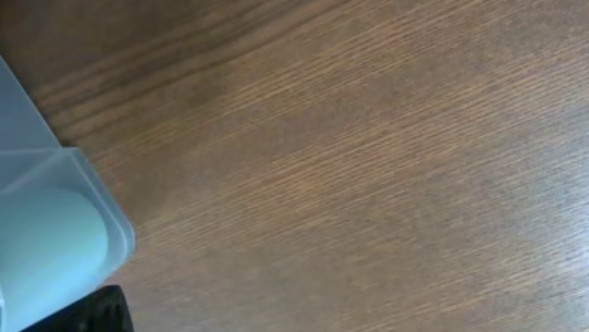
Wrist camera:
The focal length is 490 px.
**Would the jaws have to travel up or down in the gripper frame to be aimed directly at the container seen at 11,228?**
down

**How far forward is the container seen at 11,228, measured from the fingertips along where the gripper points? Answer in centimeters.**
10.9

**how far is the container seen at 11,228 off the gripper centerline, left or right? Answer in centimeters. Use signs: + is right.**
-16.2

